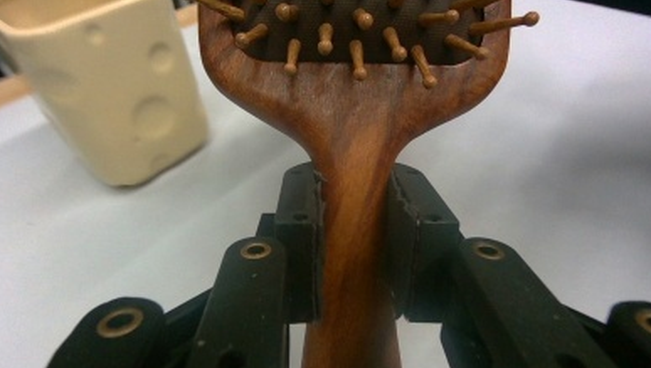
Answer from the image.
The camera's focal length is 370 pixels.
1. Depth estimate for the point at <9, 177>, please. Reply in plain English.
The distance from the camera to the point at <9, 177> comes out to 25.4 cm.
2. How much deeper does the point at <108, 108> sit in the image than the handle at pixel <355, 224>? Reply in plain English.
Subtracting the depth of the handle at pixel <355, 224> from that of the point at <108, 108> gives 11.3 cm.
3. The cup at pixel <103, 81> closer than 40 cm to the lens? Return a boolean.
true
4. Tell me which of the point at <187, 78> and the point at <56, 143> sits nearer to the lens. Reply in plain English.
For the point at <187, 78> versus the point at <56, 143>, closer to the camera is the point at <187, 78>.
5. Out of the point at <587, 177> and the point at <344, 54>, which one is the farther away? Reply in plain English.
Comparing the point at <344, 54> and the point at <587, 177>, the more distant object is the point at <587, 177>.
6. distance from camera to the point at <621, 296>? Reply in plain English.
The estimated depth of the point at <621, 296> from the camera is 18.7 cm.
